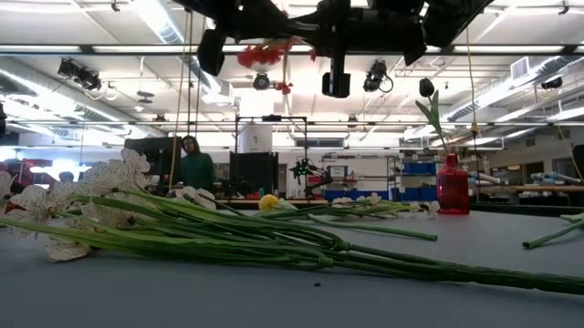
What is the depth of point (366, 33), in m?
0.397
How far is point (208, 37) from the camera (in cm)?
35.6
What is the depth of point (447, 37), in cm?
42.9
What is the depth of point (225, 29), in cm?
38.3
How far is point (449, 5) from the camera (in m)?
0.393
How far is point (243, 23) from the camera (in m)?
0.381
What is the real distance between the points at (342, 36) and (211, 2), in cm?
17.2
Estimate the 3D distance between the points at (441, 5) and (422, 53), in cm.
6.1
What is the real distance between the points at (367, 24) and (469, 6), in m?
0.142
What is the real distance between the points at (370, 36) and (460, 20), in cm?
12.2
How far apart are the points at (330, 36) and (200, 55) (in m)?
0.166
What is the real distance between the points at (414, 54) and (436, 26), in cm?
4.3
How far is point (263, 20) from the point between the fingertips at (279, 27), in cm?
2.5
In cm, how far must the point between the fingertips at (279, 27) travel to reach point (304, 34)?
3.3
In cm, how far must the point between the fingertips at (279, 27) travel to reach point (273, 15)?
3.5
